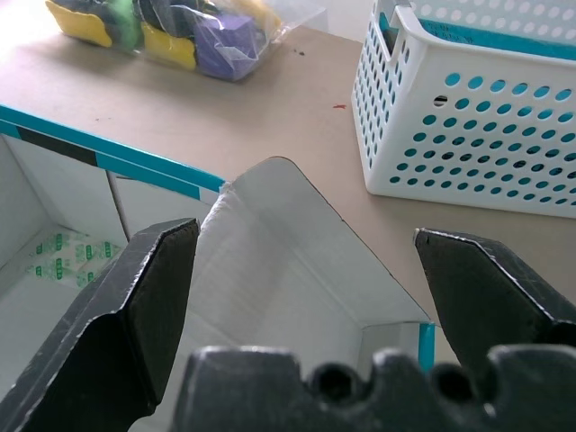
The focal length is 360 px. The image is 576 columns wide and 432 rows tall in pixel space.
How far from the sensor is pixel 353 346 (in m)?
0.21

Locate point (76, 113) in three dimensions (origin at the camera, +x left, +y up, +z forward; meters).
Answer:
(0.194, 0.097, 0.331)

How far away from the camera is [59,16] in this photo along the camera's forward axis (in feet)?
1.24

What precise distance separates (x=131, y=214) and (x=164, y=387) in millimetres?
178

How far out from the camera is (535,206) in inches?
12.09

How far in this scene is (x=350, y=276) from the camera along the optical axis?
196 millimetres

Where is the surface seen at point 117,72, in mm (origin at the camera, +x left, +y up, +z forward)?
(180, 158, 386)

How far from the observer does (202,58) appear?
0.39m

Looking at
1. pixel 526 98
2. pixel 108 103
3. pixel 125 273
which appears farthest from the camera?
pixel 108 103

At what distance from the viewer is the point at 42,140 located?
0.20 metres

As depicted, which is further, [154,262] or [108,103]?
[108,103]

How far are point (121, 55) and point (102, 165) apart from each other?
276 millimetres

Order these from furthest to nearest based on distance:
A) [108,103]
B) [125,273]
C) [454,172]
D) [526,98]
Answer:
1. [108,103]
2. [454,172]
3. [526,98]
4. [125,273]

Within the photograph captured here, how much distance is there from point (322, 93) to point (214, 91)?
12.5 cm

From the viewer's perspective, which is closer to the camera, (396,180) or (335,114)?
(396,180)

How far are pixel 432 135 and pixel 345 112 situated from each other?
0.512 ft

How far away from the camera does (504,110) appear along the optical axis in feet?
0.79

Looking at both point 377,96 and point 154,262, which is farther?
point 377,96

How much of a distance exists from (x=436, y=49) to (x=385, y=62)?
73 mm

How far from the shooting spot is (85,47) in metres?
0.41

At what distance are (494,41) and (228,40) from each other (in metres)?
0.27

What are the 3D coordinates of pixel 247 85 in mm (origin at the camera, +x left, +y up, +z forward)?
(40, 149, 404)

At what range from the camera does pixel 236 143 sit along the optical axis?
0.34m
